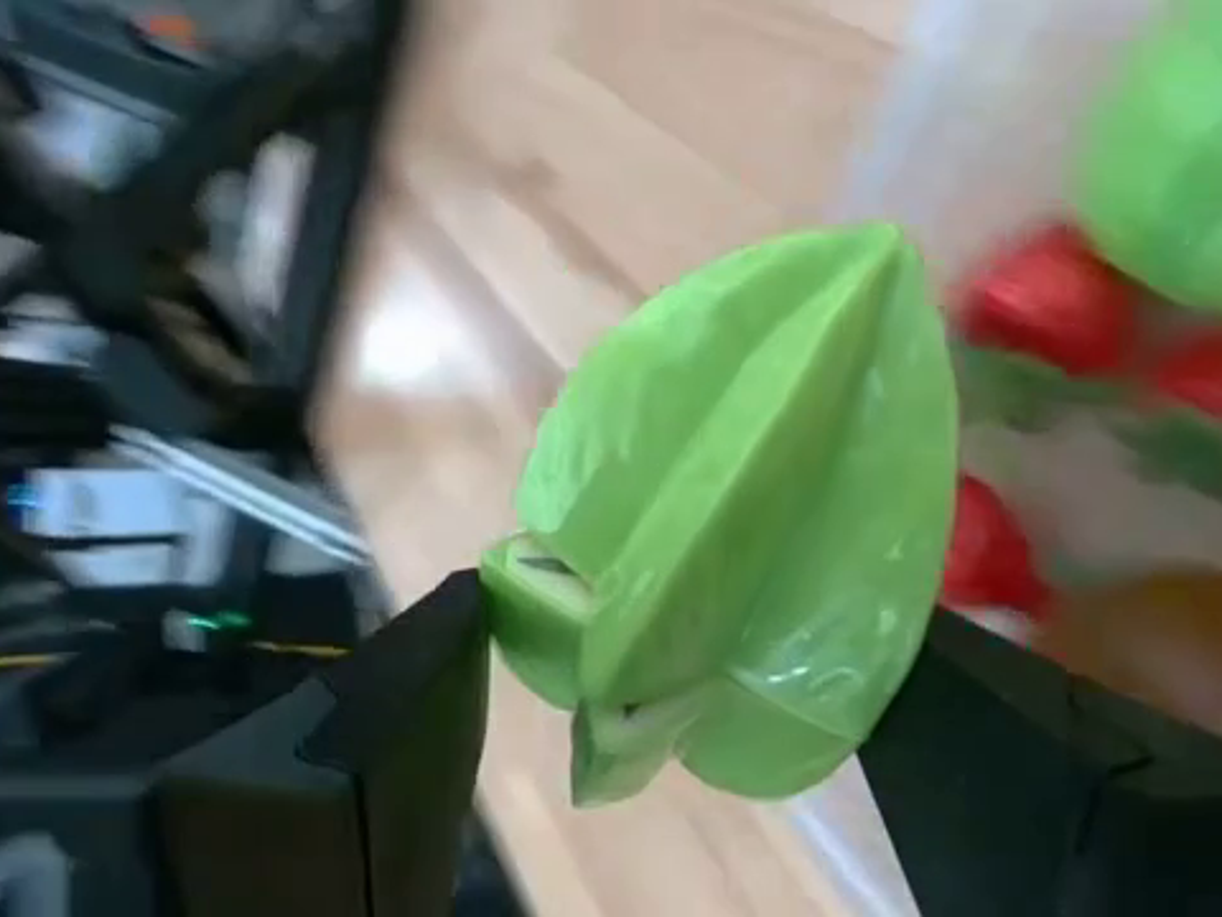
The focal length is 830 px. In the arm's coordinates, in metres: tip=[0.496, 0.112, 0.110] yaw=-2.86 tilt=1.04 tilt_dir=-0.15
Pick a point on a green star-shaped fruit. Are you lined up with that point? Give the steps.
Green star-shaped fruit: pixel (757, 538)
Spot straight below the gripper: (1045, 561)
Gap right in the image: about 0.028 m, ignoring height (the point only appears left of the landing spot because of the viewpoint)
Gap up in the image: about 0.012 m
Image right, in the arm's axes = (cos(yaw), sin(yaw)) = (cos(-2.86), sin(-2.86)) = (-0.961, -0.278)
Image up, in the arm's axes = (-sin(yaw), cos(yaw)) = (0.278, -0.961)
Move = gap right * image right + gap up * image up = 0.028 * (-0.961, -0.278) + 0.012 * (0.278, -0.961) = (-0.024, -0.019) m
Goal = tip + move = (0.496, 0.112) + (-0.024, -0.019) = (0.472, 0.093) m
Length of the move = sqrt((-0.024)^2 + (-0.019)^2) = 0.031 m
Lined up (within 0.02 m)? 0.031 >= 0.02, so no
